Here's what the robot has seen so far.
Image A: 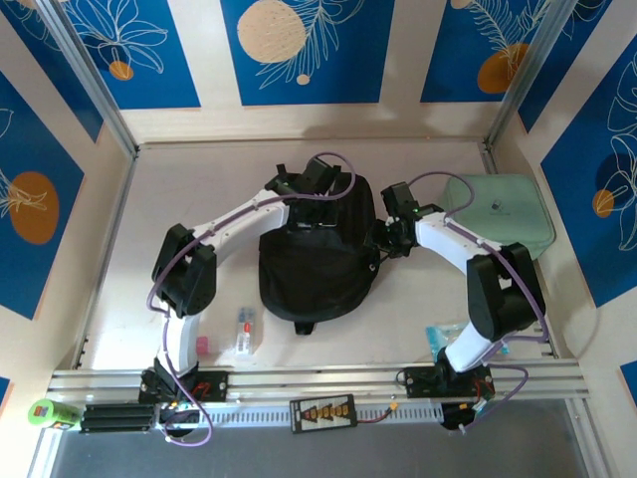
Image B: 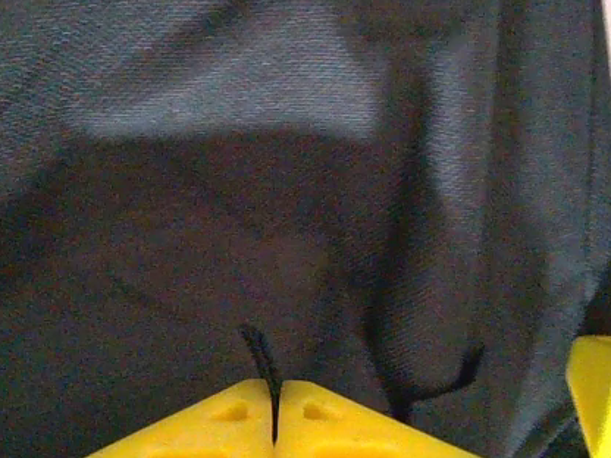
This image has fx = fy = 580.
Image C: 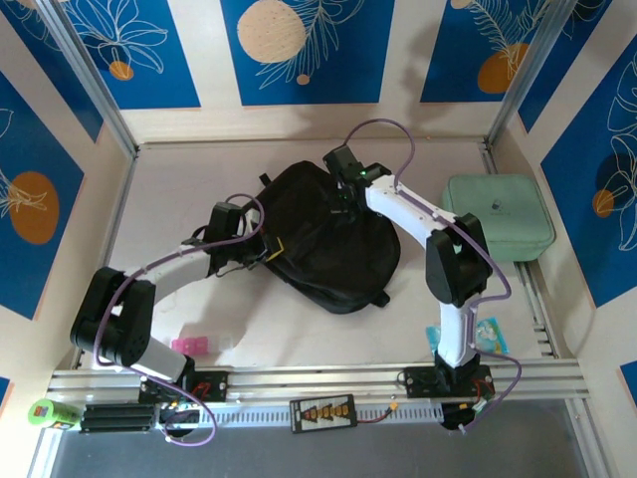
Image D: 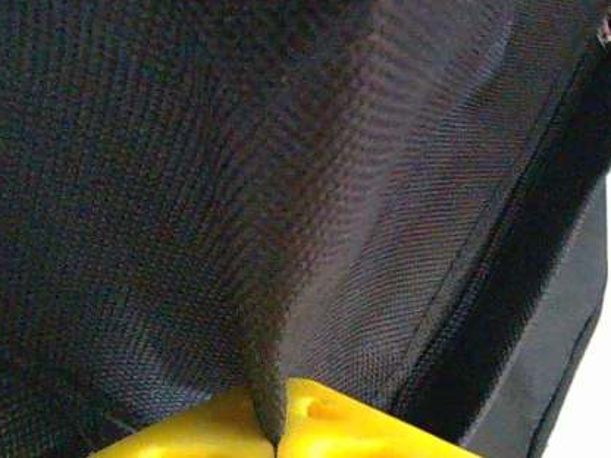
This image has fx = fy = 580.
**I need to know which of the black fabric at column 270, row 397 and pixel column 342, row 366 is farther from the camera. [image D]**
pixel column 342, row 366

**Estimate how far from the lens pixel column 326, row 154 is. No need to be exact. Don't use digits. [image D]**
eighty millimetres

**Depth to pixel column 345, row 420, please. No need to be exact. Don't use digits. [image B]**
seventy-nine millimetres

